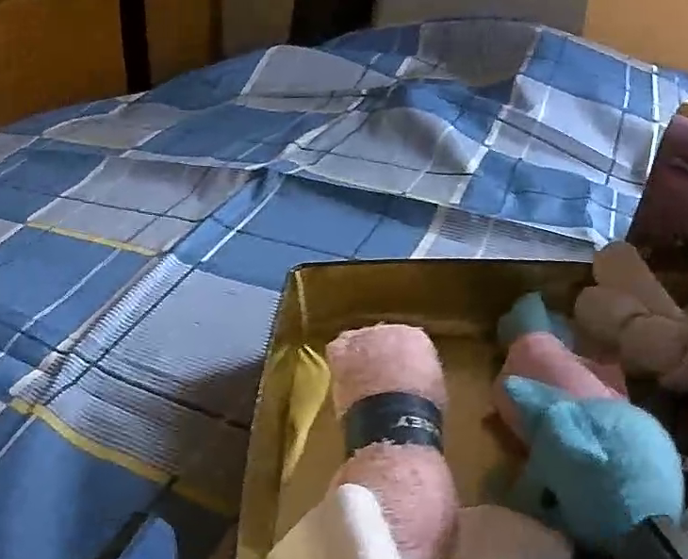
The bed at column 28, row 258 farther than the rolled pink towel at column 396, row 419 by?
approx. 187mm
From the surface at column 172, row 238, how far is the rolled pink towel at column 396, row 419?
approx. 261mm
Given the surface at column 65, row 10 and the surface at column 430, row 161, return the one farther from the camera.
the surface at column 65, row 10
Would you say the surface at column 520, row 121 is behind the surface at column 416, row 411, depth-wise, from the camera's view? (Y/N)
Y
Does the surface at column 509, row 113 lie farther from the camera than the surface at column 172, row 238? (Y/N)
Y
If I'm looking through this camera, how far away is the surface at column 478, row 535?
approx. 187mm
